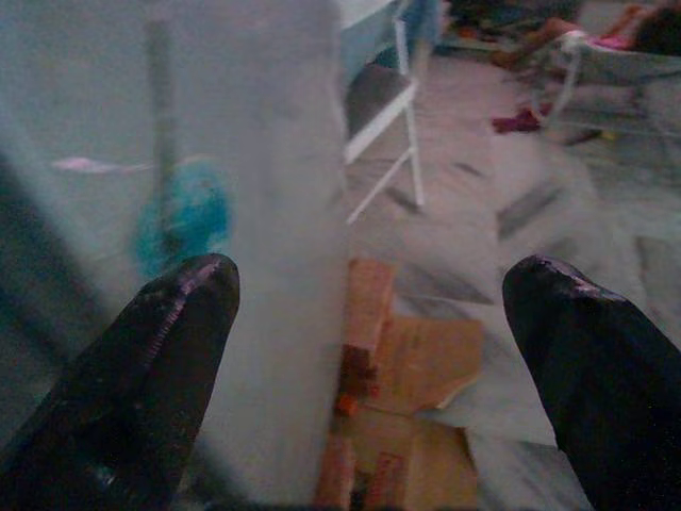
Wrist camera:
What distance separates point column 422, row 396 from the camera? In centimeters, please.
85.0
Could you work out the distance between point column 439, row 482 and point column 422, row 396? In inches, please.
6.1
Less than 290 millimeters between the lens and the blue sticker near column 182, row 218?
Yep.
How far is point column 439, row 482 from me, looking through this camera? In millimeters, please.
757
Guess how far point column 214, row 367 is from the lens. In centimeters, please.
9.1
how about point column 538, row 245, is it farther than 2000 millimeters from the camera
Nope.
